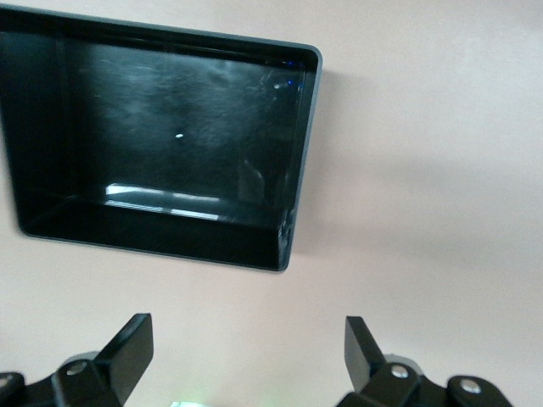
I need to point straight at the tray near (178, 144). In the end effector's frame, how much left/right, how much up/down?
left: 113 millimetres / up: 108 millimetres
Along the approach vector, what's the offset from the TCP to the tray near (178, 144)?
approximately 289 millimetres
